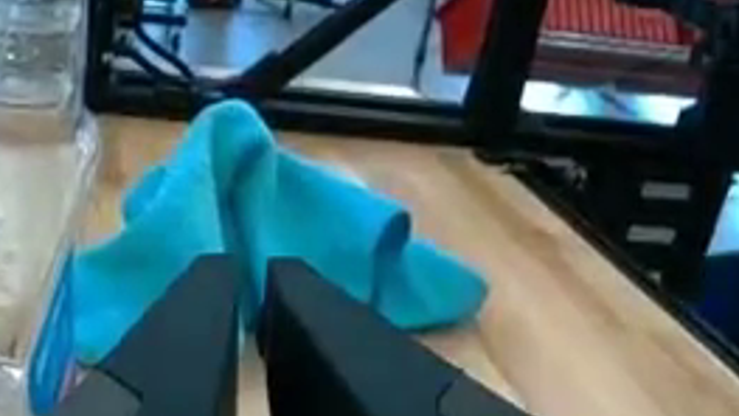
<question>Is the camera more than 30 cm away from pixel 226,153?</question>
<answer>yes</answer>
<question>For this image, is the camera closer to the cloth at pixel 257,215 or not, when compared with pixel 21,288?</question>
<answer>no</answer>
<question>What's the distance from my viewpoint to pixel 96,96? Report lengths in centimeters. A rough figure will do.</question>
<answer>72</answer>
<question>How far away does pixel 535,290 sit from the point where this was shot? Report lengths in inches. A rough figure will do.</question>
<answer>24</answer>
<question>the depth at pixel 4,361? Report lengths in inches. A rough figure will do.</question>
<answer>10</answer>
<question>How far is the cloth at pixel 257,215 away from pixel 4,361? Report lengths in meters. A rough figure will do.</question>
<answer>0.22</answer>
